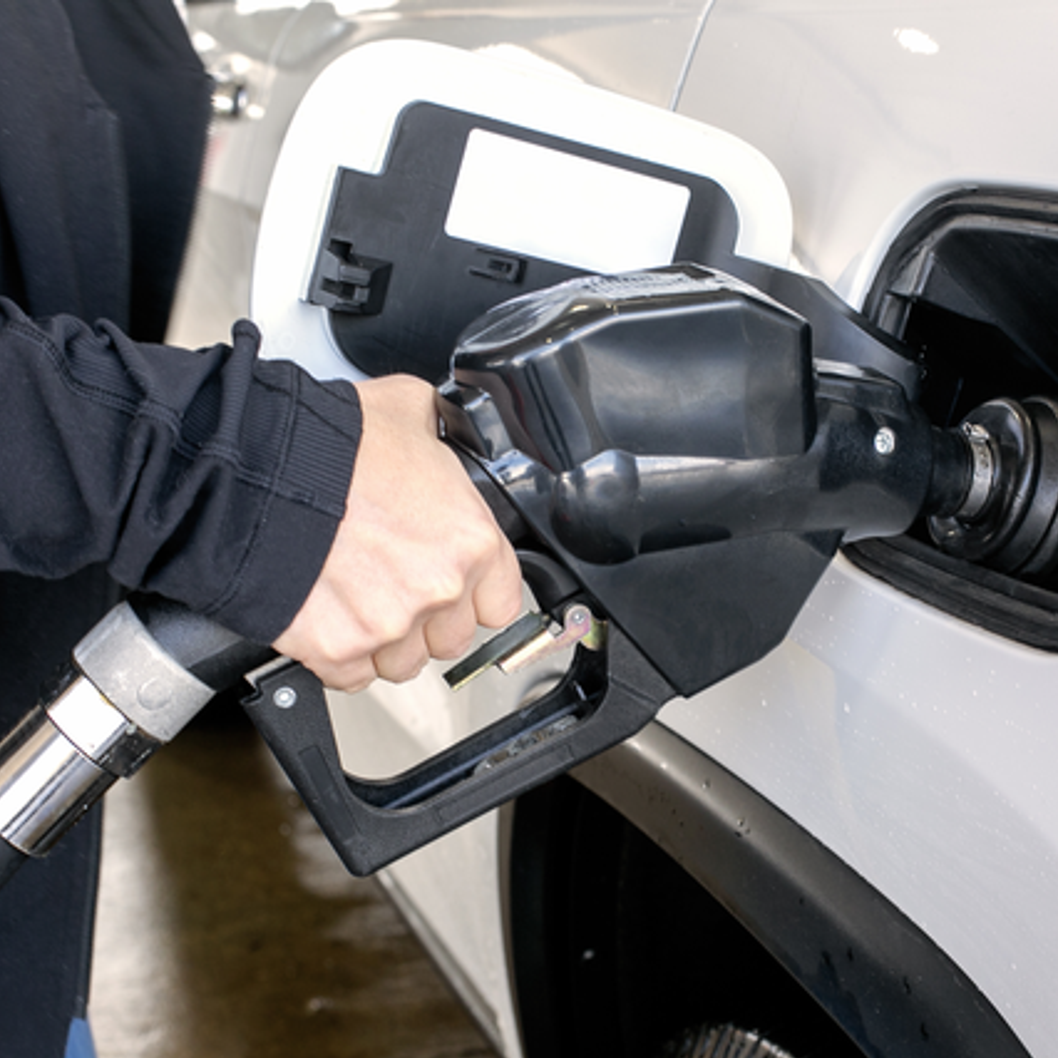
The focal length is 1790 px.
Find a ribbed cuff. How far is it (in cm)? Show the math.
Position in the image: (296, 505)
Edge pixels: (259, 642), (329, 383)
Apparent size = √((329 - 259)² + (642 - 383)²) = 268 px
Actual size ≈ 9.4 cm
Depth = focal length · actual size / apparent size = 1790 · 9.4 / 268 = 62.8 cm
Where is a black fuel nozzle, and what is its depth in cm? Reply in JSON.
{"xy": [684, 512], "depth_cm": 64.6}
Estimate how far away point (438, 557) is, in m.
0.635
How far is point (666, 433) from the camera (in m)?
0.631
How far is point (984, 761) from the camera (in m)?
0.662
